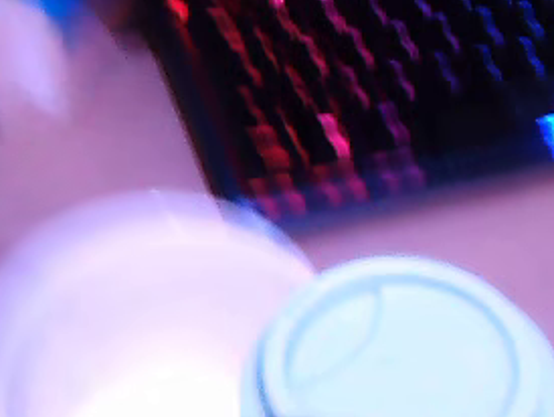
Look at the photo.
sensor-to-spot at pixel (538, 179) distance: 37 cm
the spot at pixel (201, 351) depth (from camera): 25 cm
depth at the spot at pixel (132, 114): 37 cm
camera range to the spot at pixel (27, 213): 34 cm
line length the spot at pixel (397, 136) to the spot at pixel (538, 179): 8 cm
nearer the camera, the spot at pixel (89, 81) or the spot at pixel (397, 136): the spot at pixel (397, 136)
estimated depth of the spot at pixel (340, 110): 33 cm
